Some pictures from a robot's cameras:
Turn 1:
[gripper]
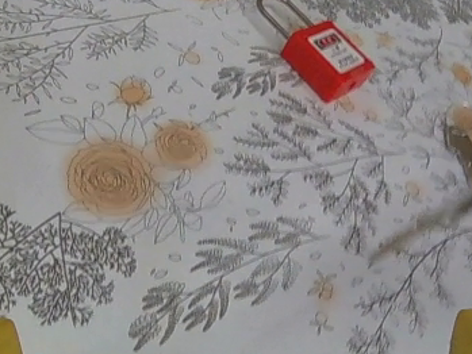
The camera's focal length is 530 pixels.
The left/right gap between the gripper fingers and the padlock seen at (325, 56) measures 0.06 m to the right.
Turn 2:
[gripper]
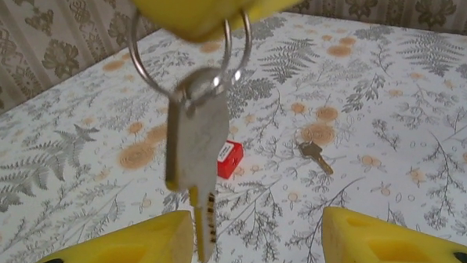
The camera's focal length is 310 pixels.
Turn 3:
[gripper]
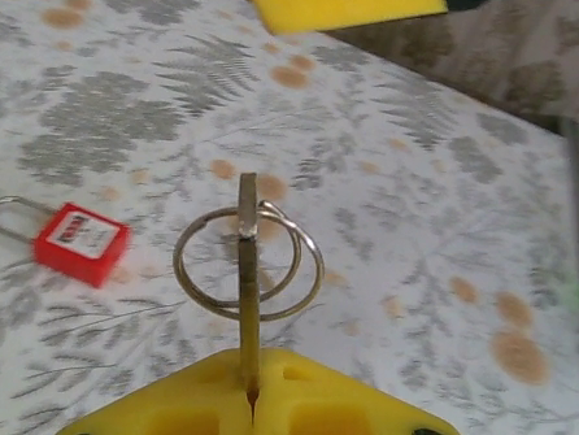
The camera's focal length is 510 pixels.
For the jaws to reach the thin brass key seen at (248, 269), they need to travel 0.00 m to the left, 0.03 m up and 0.01 m back.
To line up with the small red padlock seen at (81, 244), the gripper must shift left.
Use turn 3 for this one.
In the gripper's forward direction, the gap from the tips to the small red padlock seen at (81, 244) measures 0.18 m.
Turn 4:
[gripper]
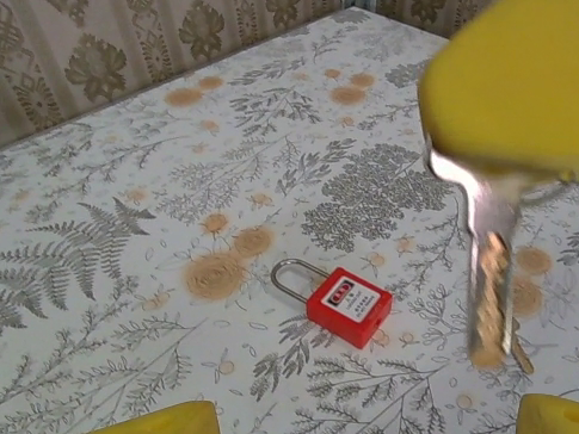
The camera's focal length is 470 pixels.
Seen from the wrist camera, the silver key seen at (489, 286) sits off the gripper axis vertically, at 0.03 m up.
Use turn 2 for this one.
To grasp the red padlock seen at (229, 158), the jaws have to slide left.
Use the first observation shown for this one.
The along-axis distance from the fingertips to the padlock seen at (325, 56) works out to 0.24 m.
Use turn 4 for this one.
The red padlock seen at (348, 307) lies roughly 0.21 m from the fingertips.
